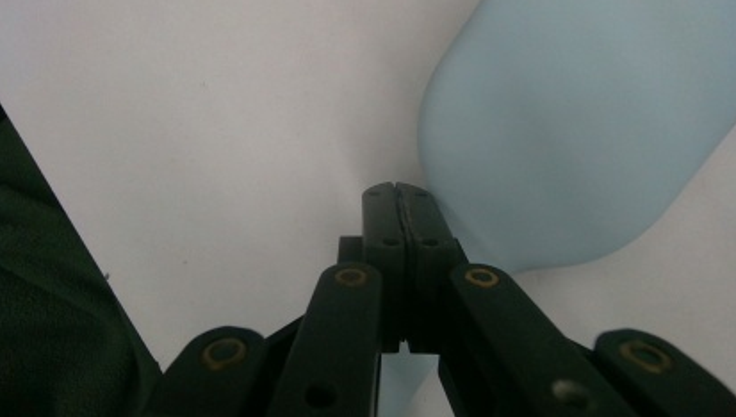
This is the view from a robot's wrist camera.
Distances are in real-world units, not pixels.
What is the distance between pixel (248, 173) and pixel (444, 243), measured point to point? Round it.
~9 centimeters

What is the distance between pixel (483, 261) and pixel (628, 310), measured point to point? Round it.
~6 centimeters

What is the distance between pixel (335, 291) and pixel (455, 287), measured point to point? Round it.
~2 centimeters

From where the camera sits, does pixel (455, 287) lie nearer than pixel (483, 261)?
Yes

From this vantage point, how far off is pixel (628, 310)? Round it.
~13 centimeters

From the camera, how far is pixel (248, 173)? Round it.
~14 centimeters

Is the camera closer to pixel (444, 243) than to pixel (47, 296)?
Yes

